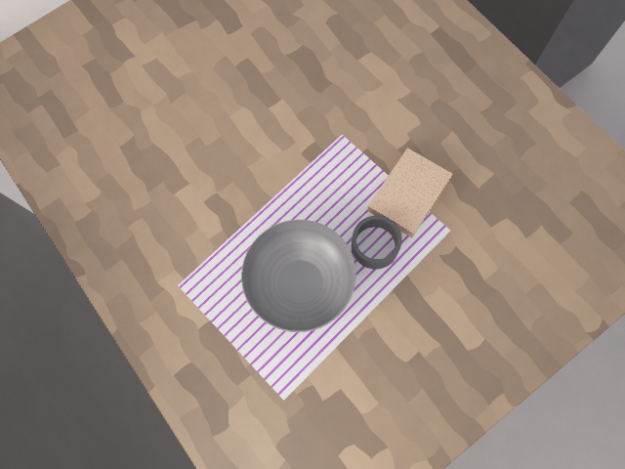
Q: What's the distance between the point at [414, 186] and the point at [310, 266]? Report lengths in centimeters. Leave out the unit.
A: 25.3
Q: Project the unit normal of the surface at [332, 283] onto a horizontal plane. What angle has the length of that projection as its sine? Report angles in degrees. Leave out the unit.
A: 27
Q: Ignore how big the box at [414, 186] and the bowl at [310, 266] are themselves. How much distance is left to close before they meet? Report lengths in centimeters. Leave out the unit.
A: 9.3
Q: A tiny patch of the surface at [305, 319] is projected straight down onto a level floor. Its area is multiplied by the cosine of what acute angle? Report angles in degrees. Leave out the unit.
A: 34
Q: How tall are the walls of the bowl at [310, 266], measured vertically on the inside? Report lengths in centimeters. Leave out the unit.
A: 6.5
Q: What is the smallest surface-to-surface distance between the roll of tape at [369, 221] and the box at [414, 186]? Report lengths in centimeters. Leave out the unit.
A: 0.7
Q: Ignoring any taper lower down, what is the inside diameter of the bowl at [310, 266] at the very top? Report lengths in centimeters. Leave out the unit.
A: 20.0
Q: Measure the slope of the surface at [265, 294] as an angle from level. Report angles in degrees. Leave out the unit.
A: 31
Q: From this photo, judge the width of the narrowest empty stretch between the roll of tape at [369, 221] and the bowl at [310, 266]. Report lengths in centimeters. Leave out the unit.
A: 1.3
